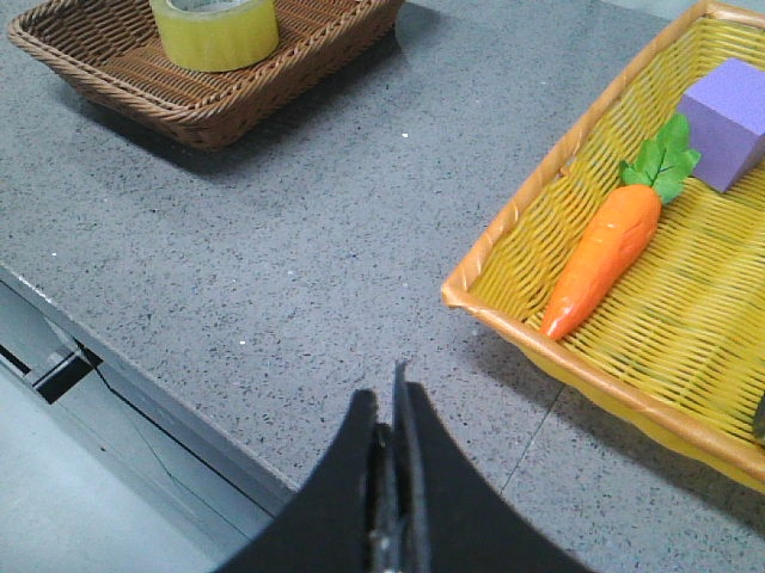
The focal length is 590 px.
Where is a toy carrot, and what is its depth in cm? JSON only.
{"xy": [619, 232], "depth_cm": 37.4}
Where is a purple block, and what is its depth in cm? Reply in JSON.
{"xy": [723, 106], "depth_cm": 40.6}
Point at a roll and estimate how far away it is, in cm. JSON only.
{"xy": [208, 35], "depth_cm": 52.0}
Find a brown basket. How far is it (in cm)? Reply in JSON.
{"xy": [99, 44], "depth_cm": 56.2}
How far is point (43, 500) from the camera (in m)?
1.083
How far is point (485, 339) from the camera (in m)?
0.370
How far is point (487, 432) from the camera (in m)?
0.330
